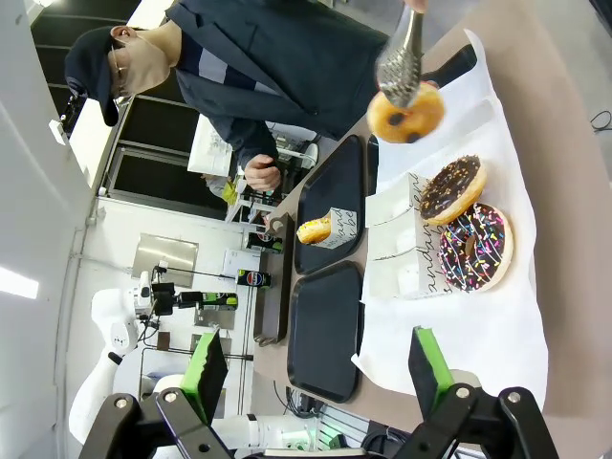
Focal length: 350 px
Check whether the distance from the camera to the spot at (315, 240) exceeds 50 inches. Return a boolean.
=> false
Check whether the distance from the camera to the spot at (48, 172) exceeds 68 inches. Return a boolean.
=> true
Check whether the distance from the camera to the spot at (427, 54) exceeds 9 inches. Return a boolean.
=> true
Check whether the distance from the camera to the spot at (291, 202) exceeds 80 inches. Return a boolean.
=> false
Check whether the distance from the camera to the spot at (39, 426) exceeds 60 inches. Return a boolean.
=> true
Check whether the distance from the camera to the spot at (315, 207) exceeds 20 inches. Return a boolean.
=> true
